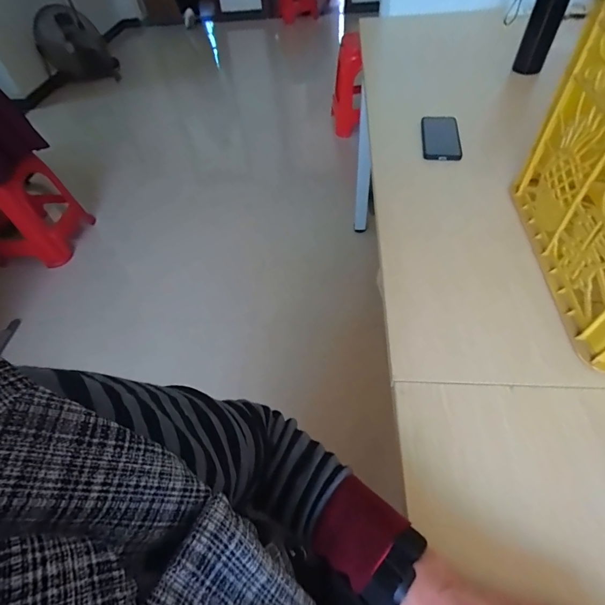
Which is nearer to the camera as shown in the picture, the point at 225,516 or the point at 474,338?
the point at 225,516

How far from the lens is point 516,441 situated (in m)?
0.403

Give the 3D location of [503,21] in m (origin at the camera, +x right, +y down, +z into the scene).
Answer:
(0.555, -0.774, 0.982)

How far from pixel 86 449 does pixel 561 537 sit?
437 mm

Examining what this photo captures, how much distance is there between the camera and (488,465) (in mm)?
388

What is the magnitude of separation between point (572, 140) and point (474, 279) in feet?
0.729

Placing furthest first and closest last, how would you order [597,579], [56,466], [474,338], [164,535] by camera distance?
[474,338] → [597,579] → [164,535] → [56,466]

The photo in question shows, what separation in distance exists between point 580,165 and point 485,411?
0.344 m

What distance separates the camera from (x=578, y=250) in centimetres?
46.4

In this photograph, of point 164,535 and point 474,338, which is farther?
point 474,338

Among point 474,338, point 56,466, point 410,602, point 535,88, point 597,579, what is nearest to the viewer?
point 56,466

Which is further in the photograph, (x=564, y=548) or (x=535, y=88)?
(x=535, y=88)

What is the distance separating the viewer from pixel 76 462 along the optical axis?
0.151m

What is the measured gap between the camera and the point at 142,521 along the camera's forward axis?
168mm

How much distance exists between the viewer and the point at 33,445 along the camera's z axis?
0.143m

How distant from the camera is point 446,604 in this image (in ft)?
0.871

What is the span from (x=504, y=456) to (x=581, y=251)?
0.278 metres

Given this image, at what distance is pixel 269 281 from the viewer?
95.13 inches

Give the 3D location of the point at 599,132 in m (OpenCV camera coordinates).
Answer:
(0.361, -0.206, 0.432)

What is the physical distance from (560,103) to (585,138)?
0.325 ft

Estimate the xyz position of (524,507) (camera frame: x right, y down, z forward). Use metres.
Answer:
(0.230, 0.212, 0.369)

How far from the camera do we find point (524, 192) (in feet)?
2.038

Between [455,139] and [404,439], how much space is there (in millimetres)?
667
